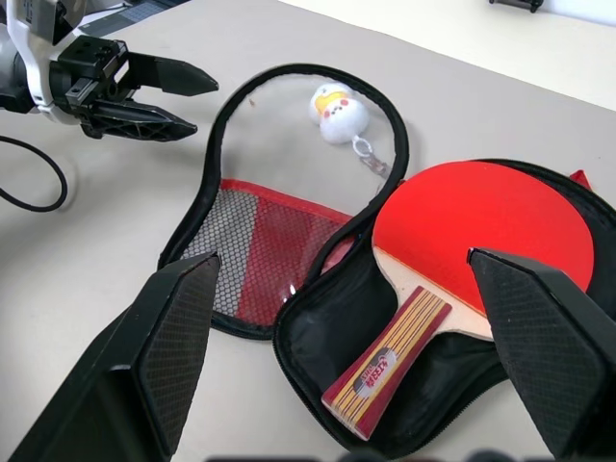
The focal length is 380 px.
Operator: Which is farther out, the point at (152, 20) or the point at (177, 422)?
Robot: The point at (152, 20)
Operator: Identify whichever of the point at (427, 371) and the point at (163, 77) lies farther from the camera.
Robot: The point at (163, 77)
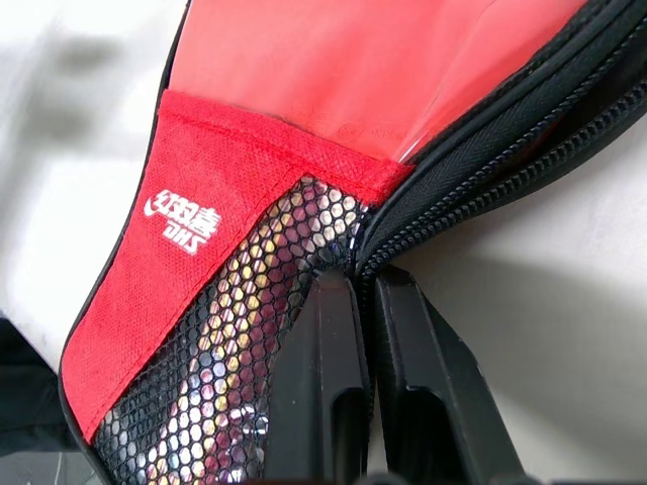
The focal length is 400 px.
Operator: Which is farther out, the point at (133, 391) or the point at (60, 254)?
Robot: The point at (60, 254)
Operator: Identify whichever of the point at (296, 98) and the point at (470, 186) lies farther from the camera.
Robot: The point at (296, 98)
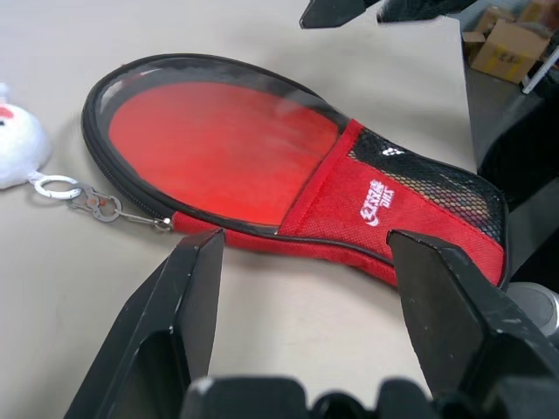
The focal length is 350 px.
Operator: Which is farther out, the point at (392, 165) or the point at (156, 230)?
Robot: The point at (392, 165)
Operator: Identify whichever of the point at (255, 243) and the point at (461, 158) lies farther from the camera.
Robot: The point at (461, 158)
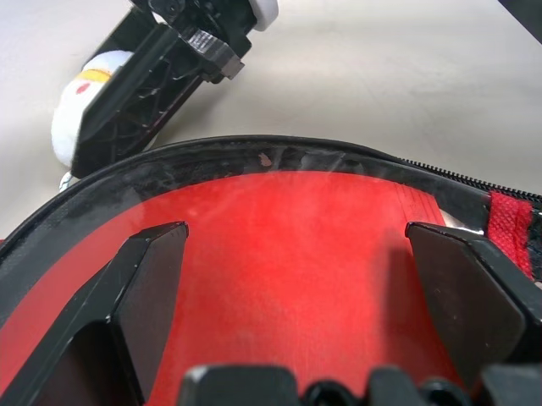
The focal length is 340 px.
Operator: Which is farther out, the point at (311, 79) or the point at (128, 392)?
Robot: The point at (311, 79)
